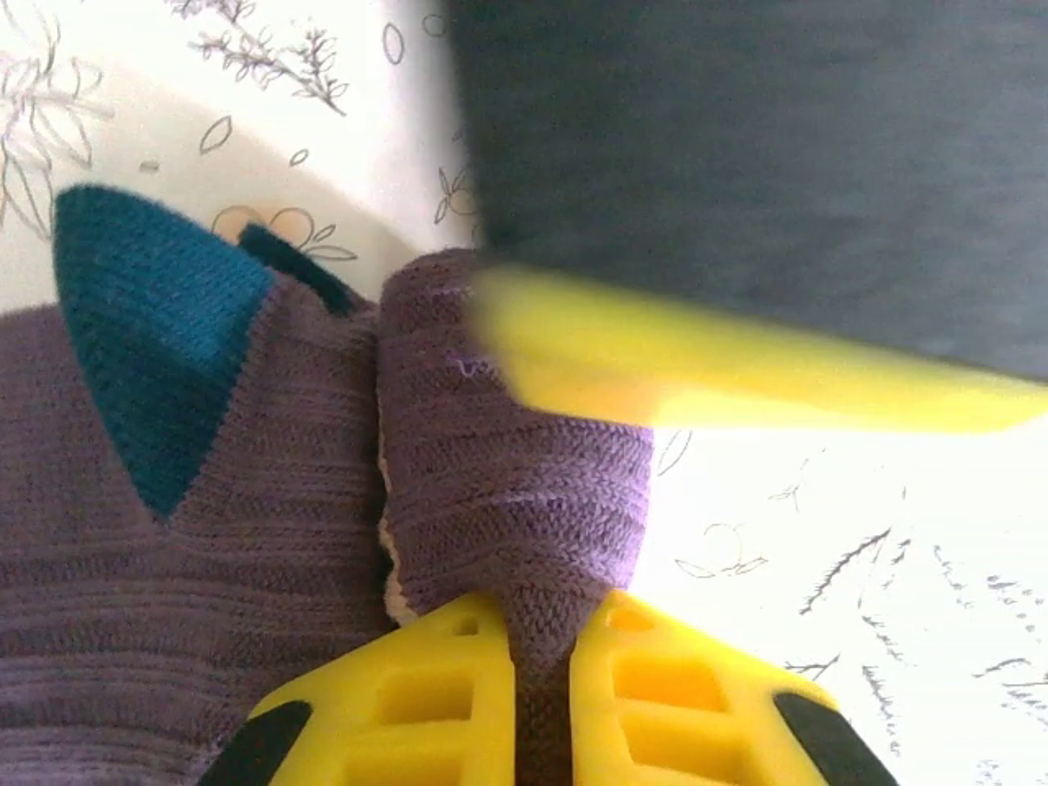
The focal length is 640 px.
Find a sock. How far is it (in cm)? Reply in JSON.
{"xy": [514, 503], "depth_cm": 8.2}
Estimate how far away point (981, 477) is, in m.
0.141
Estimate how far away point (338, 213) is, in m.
0.134
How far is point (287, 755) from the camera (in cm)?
5.6
